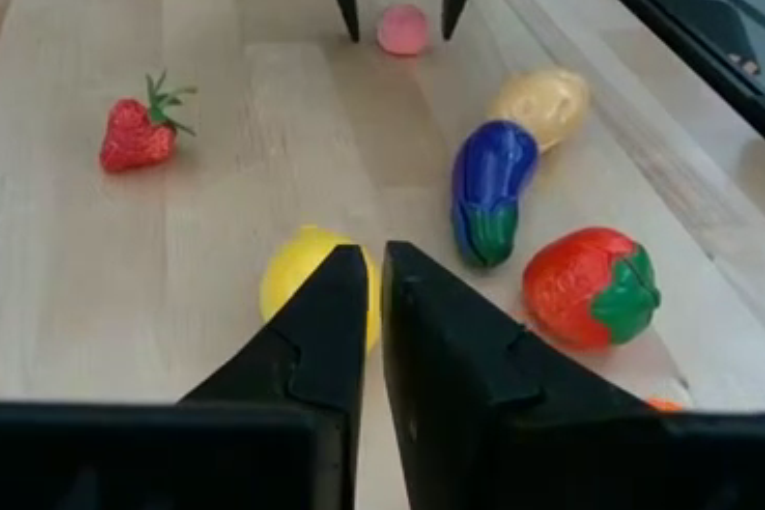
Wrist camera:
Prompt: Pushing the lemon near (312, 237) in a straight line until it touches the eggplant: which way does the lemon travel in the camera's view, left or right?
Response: right

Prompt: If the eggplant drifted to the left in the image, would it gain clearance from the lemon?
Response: no

